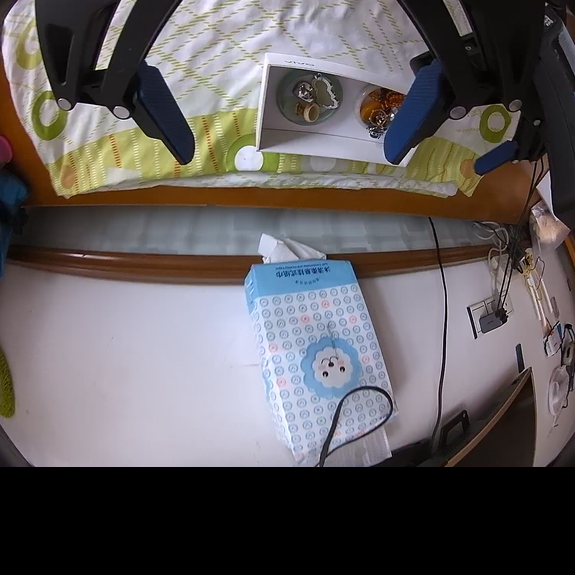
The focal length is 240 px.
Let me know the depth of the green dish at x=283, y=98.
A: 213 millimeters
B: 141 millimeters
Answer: A
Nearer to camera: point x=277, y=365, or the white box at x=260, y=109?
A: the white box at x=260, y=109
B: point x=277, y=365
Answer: A
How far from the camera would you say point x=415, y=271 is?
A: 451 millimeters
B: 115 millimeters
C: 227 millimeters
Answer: A
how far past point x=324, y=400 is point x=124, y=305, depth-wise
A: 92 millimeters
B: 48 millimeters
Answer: A
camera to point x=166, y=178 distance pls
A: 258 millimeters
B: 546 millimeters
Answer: A
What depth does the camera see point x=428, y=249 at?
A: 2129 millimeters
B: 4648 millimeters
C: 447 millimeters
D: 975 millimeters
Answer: C
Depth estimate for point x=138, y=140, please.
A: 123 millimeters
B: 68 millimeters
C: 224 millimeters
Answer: C
